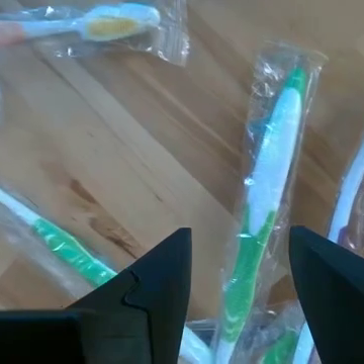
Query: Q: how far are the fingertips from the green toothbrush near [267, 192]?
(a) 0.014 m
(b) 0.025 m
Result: (b) 0.025 m
